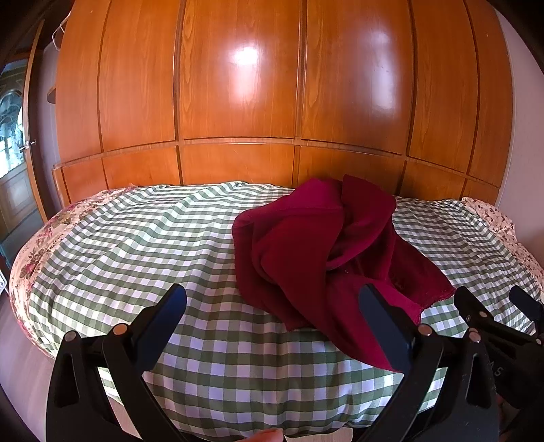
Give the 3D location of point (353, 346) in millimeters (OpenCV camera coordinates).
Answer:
(87, 128, 182)

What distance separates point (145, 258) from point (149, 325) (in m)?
0.315

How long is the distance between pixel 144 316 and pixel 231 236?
1.085 feet

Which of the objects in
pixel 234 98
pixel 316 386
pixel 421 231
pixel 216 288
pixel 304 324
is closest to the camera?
pixel 316 386

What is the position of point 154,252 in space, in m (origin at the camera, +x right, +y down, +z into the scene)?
(-0.222, 0.050, 0.347)

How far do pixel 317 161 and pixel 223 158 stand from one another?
29.9 centimetres

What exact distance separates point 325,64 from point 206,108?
0.380 m

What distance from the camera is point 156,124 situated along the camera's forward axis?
0.565m

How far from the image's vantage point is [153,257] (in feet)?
1.092

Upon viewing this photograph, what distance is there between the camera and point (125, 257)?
32.3 centimetres

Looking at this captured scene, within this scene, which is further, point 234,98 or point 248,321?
point 234,98

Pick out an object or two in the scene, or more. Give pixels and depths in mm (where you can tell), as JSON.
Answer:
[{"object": "green-and-white checked bed cover", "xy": [136, 245], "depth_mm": 352}, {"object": "door", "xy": [14, 153]}, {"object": "crumpled dark red garment", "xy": [316, 252]}]

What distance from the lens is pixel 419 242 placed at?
0.384 metres

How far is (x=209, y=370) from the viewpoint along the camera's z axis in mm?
192

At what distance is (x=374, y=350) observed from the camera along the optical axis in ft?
0.561

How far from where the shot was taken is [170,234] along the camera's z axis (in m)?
0.396

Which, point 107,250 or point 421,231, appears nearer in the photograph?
point 107,250

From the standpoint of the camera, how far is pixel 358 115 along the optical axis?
523 millimetres
